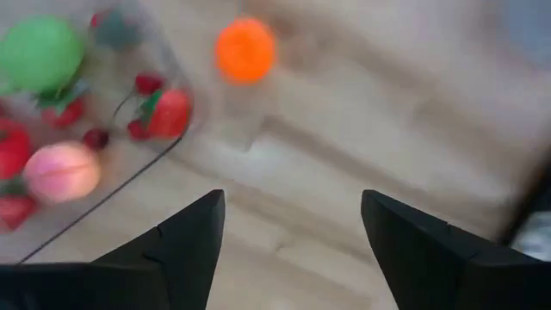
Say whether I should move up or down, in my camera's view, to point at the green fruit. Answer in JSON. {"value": "up"}
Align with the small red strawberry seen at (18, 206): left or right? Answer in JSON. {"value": "left"}
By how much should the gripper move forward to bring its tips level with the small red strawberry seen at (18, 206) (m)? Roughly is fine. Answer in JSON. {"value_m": 0.13}
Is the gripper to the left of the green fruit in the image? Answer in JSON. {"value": false}
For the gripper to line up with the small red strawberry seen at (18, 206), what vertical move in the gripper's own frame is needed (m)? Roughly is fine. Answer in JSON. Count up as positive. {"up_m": -0.08}
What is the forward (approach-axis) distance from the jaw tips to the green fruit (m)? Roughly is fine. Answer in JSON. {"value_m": 0.14}
